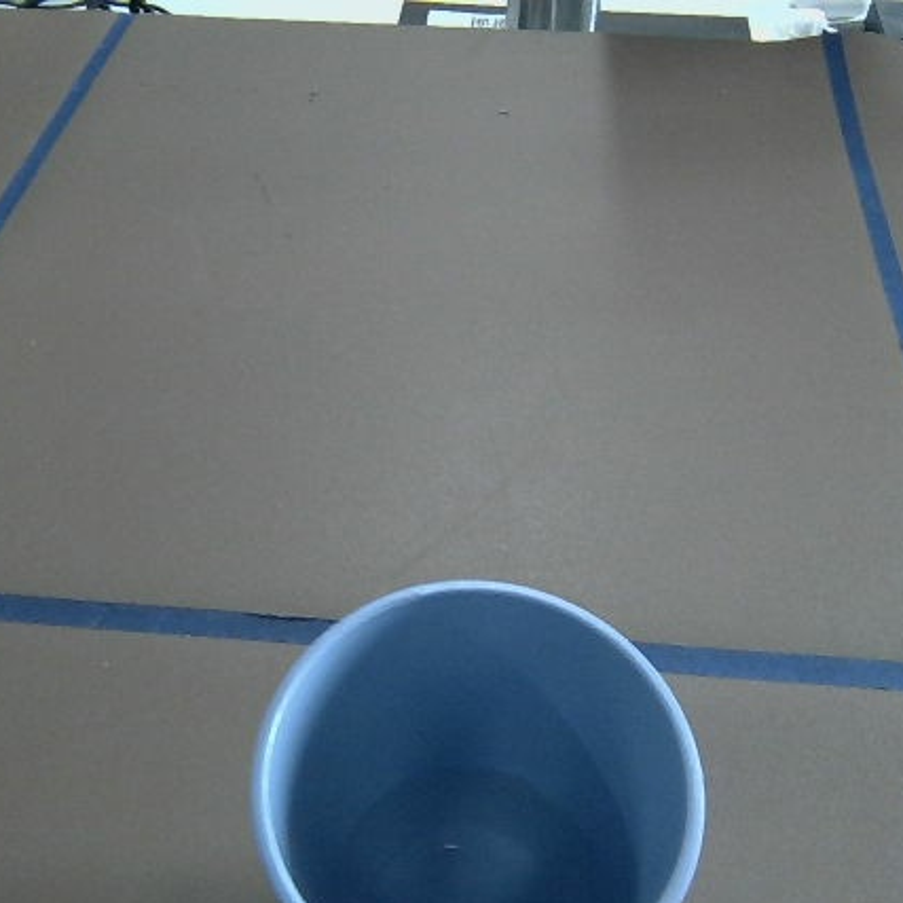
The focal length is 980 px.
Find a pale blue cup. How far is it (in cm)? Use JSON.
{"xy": [478, 781], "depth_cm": 24.6}
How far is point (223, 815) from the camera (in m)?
0.272
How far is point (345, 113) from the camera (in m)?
0.500
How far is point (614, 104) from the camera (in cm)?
50.6
